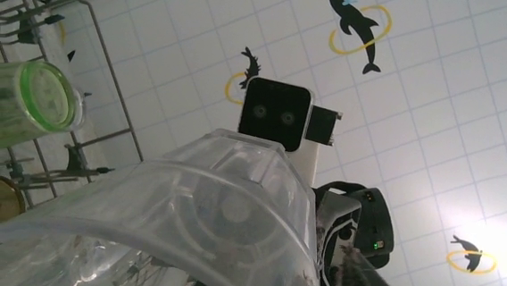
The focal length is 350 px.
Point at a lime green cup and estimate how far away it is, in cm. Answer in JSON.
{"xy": [38, 105], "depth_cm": 27.9}
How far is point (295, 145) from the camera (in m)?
0.22
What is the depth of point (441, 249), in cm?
78.3
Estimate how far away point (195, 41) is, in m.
0.72
